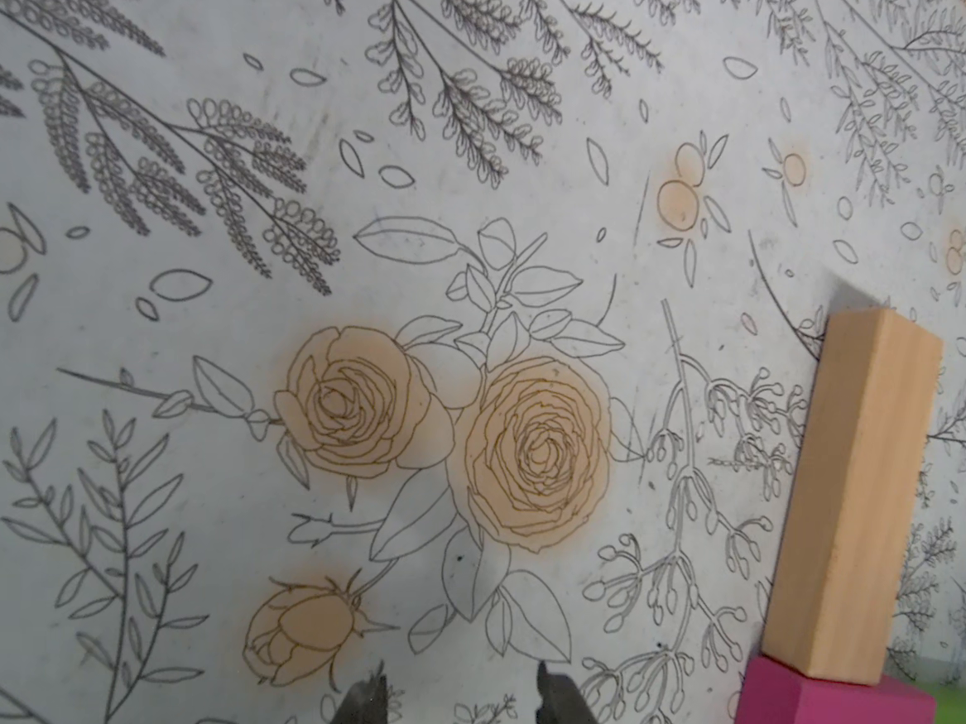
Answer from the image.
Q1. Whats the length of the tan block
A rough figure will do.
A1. Roughly 9 cm

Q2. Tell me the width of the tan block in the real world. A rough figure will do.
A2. Roughly 3 cm

